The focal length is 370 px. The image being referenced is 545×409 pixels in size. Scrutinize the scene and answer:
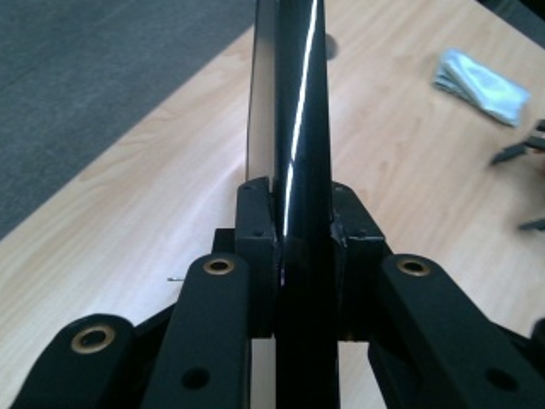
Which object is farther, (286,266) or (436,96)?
(436,96)

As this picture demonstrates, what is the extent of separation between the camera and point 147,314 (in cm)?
36.4

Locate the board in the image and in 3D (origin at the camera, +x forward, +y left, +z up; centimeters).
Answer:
(295, 128), at (9.5, -0.6, 1.9)

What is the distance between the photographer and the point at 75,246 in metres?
0.371

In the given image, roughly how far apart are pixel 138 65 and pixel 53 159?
41.0 centimetres

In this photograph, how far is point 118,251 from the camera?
37.7 cm

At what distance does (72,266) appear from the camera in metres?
0.365

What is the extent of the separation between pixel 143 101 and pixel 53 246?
0.899 metres

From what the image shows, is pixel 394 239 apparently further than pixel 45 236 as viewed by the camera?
Yes

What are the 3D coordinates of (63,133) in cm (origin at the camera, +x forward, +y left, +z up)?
(108.4, 63.1, 21.4)

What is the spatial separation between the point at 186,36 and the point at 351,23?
90.8cm

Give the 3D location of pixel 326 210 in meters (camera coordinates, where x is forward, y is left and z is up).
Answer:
(0.091, -0.013, -0.001)

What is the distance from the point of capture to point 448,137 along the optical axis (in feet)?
1.614

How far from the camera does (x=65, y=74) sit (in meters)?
1.144

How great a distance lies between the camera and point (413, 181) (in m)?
0.461

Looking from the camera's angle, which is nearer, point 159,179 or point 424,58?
point 159,179

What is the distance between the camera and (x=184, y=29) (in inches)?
50.09

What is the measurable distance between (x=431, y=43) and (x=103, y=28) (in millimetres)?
1114
